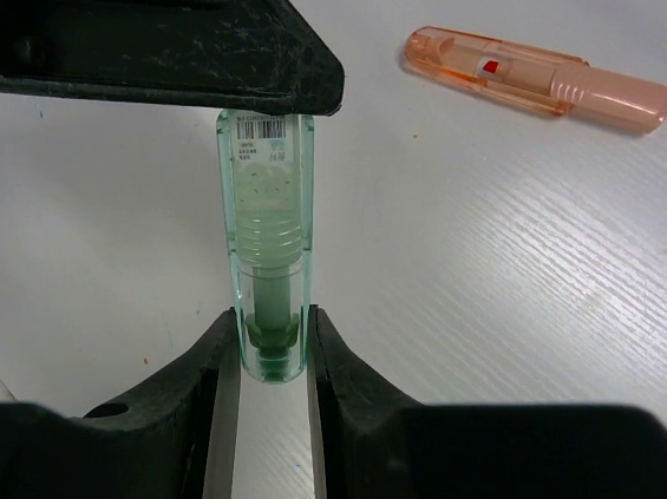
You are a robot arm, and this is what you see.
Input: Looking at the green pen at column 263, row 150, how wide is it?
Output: 0.9 inches.
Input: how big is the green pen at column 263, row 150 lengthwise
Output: 3.1 inches.
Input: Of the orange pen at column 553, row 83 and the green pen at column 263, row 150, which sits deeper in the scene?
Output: The orange pen.
